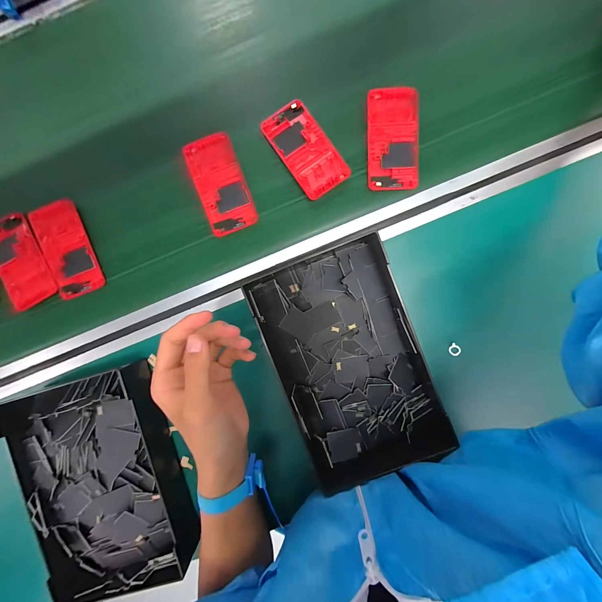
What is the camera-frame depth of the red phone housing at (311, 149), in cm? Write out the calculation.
Edge pixels: (277, 110), (333, 189)
Real size across the view ~ 12.2 cm
Apparent size = sqrt((333 - 277)**2 + (189 - 110)**2) = 97 px
Focal length ~ 270 px
Depth = focal length * real size / apparent size = 270 * 12.2 / 97 = 34.0 cm
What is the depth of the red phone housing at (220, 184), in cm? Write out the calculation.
Edge pixels: (203, 138), (237, 231)
Real size across the view ~ 12.7 cm
Apparent size = sqrt((237 - 203)**2 + (231 - 138)**2) = 99 px
Depth = focal length * real size / apparent size = 270 * 12.7 / 99 = 34.6 cm
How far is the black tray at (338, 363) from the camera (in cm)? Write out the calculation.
Edge pixels: (310, 258), (393, 471)
Real size across the view ~ 28.0 cm
Apparent size = sqrt((393 - 310)**2 + (471 - 258)**2) = 229 px
Depth = focal length * real size / apparent size = 270 * 28.0 / 229 = 33.0 cm
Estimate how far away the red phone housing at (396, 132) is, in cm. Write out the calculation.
Edge pixels: (392, 87), (393, 190)
Real size across the view ~ 12.9 cm
Apparent size = sqrt((393 - 392)**2 + (190 - 87)**2) = 103 px
Depth = focal length * real size / apparent size = 270 * 12.9 / 103 = 33.8 cm
